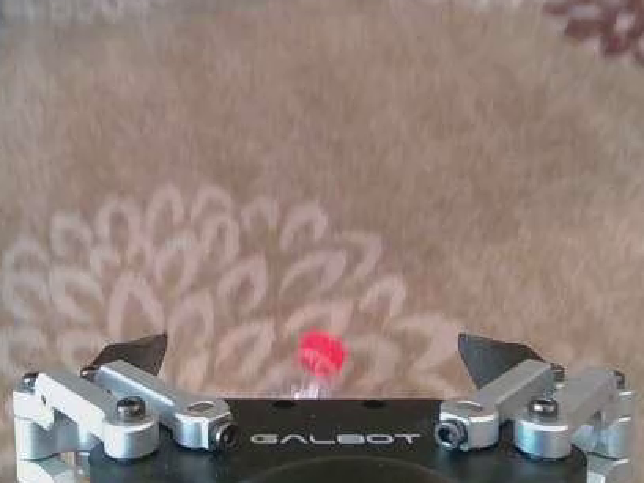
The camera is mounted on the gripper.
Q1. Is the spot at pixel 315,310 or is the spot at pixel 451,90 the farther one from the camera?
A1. spot at pixel 451,90

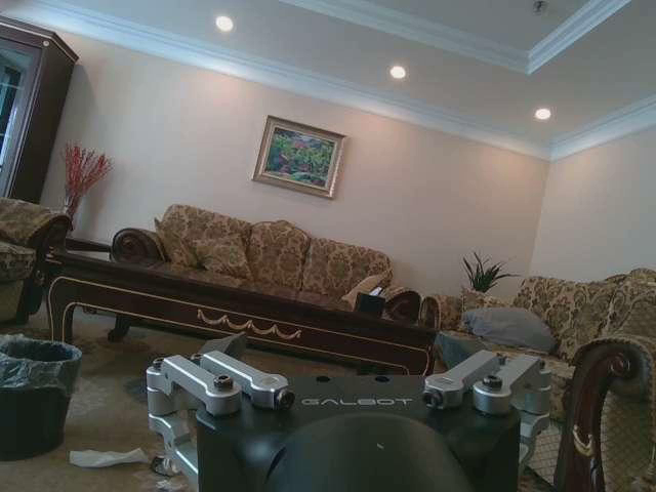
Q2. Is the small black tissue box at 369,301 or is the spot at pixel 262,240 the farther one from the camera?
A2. spot at pixel 262,240

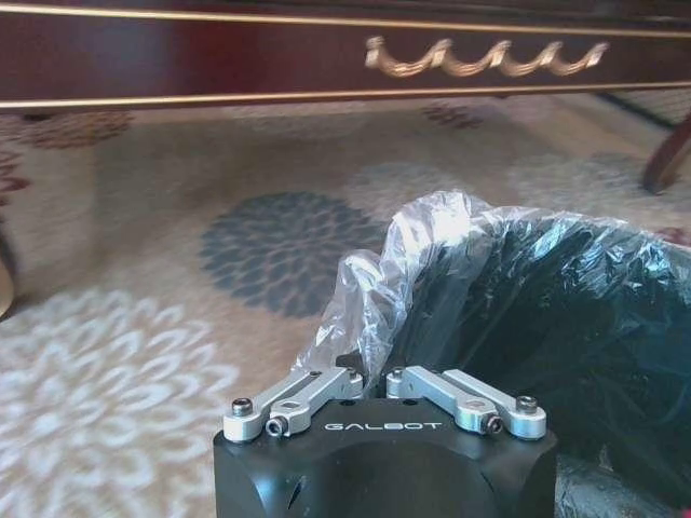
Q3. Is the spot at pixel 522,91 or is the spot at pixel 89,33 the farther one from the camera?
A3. spot at pixel 522,91

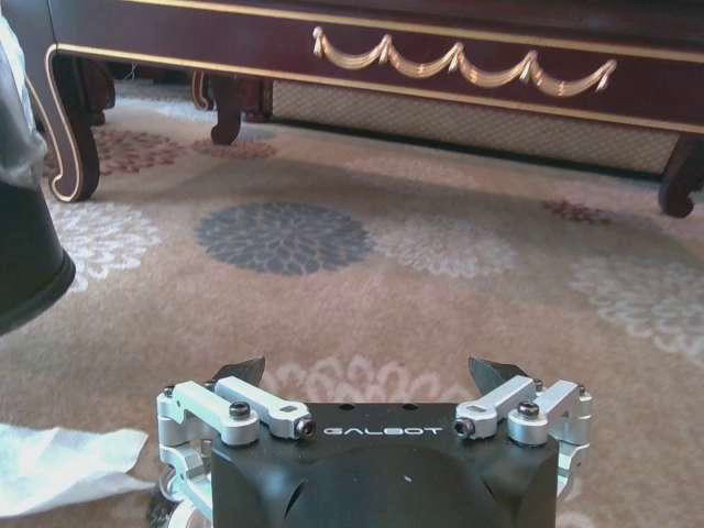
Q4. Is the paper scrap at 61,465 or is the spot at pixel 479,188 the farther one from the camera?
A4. spot at pixel 479,188

